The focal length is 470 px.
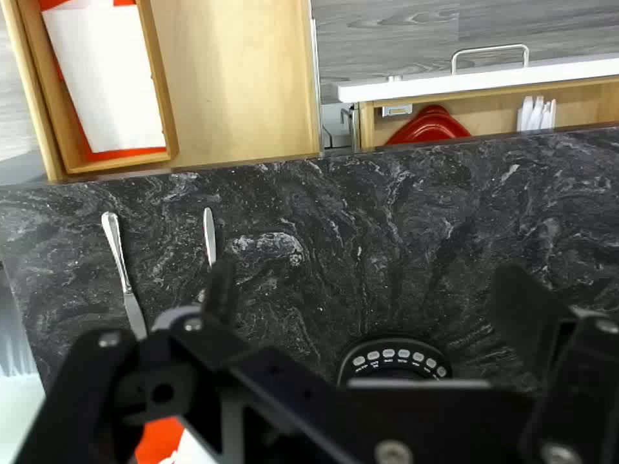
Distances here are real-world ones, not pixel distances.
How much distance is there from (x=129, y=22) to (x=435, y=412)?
0.683 metres

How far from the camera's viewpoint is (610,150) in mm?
614

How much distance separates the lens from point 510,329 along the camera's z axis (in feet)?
0.494

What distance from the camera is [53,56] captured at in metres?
0.633

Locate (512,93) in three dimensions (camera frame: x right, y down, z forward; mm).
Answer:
(291, -200, 703)

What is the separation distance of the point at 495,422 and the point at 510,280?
0.237 ft

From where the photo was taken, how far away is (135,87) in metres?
0.659

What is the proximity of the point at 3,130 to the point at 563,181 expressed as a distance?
56.97 inches

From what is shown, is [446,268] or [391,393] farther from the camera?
[446,268]

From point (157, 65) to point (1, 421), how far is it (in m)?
0.907

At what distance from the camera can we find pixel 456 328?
0.683 metres

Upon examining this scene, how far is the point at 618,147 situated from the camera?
2.010 feet

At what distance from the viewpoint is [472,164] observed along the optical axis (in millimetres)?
605

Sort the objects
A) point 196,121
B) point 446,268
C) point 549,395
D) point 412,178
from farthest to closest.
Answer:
point 196,121 > point 446,268 > point 412,178 > point 549,395

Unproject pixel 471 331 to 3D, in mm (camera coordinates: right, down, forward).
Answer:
(228, 141, 686)

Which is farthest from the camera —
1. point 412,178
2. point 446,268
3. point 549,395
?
point 446,268

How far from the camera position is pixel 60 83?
64.6 centimetres

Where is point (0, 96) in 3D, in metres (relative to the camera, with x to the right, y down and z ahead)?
(-0.897, -0.392, 1.315)

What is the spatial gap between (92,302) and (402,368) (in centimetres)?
43.4

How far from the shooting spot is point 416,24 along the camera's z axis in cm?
138.8

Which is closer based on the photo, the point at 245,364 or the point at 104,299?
the point at 245,364

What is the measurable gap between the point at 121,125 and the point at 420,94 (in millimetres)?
423
